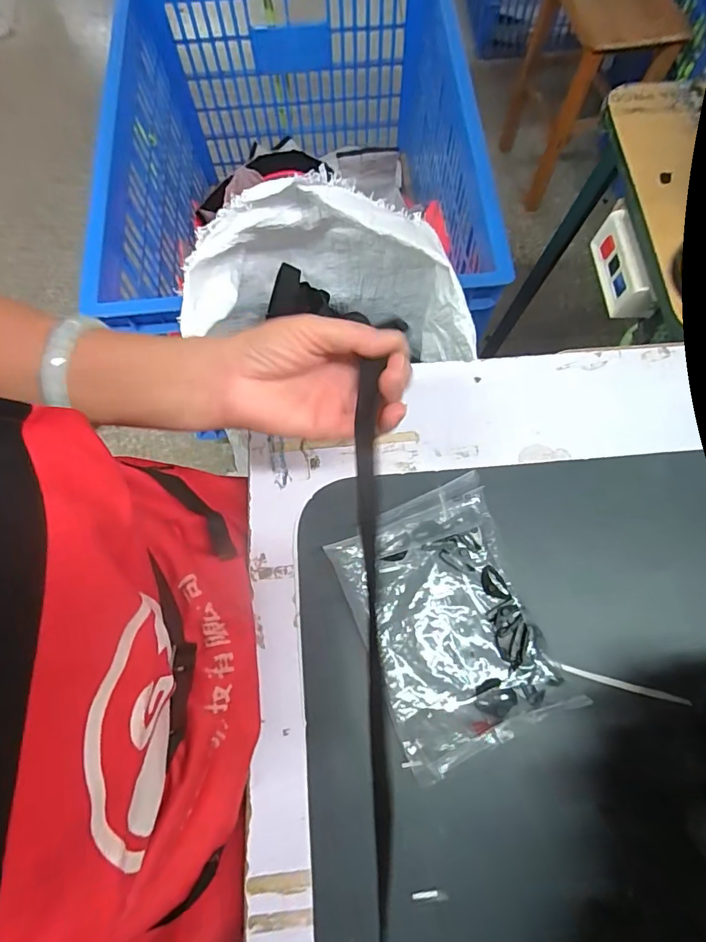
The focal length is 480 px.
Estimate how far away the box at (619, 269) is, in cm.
53.9
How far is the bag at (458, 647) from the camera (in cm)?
37.2
